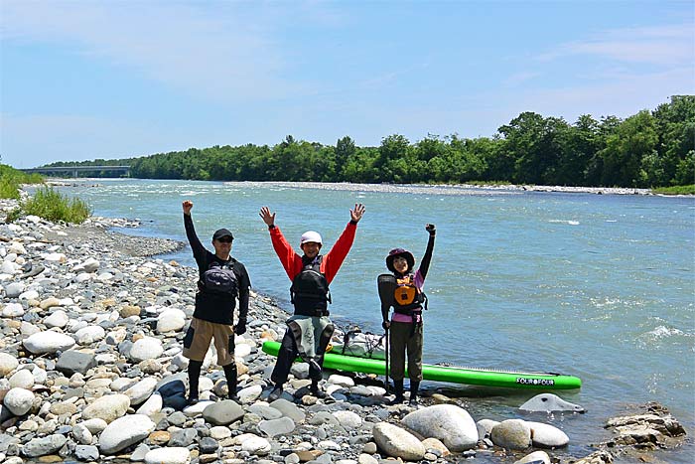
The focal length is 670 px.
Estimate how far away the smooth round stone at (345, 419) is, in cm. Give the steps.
Edge pixels: (333, 415), (362, 419)
Real size ~ 25.6 cm
Size in the image = sqrt((362 - 333)**2 + (419 - 415)**2) = 29 px
Depth = focal length * real size / size in the image = 670 * 25.6 / 29 = 591.4 cm
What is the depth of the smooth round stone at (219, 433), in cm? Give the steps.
Edge pixels: (209, 433), (231, 432)
Real size ~ 17.4 cm
Size in the image = sqrt((231 - 209)**2 + (433 - 432)**2) = 22 px
Depth = focal length * real size / size in the image = 670 * 17.4 / 22 = 529.9 cm
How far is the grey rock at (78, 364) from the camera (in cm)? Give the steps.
Edge pixels: (55, 363), (96, 363)
Real size ~ 40.0 cm
Size in the image = 96 - 55 = 41 px
Depth = focal length * real size / size in the image = 670 * 40.0 / 41 = 653.7 cm
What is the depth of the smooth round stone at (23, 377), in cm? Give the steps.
Edge pixels: (9, 379), (34, 379)
Real size ~ 22.6 cm
Size in the image = 34 - 9 = 25 px
Depth = focal length * real size / size in the image = 670 * 22.6 / 25 = 605.7 cm
